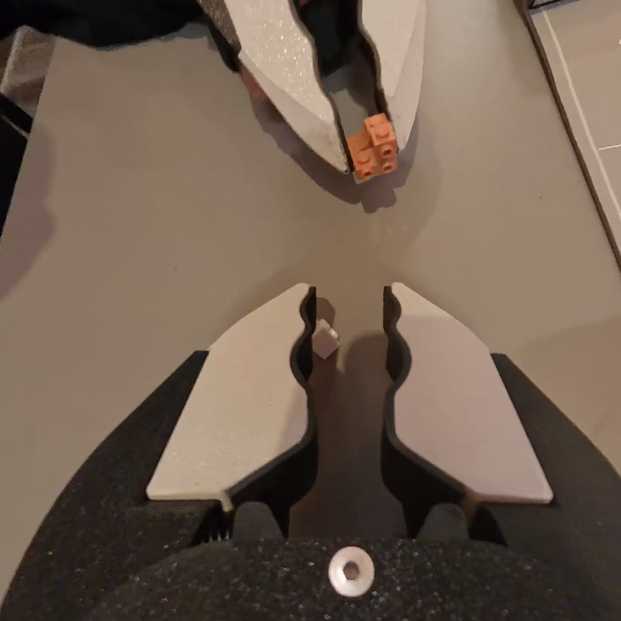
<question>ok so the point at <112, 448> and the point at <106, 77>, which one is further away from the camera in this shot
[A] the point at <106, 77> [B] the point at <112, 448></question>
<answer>[A]</answer>
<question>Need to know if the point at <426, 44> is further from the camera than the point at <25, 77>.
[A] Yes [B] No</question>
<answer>[B]</answer>
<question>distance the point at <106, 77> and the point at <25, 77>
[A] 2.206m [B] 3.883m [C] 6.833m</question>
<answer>[A]</answer>
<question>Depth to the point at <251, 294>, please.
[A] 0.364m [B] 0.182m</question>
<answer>[B]</answer>
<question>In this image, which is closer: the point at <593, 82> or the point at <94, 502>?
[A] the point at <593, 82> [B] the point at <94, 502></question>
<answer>[B]</answer>
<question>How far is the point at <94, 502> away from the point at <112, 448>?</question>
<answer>0.011m</answer>
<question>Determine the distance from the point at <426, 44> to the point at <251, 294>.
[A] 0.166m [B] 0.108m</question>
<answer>[A]</answer>
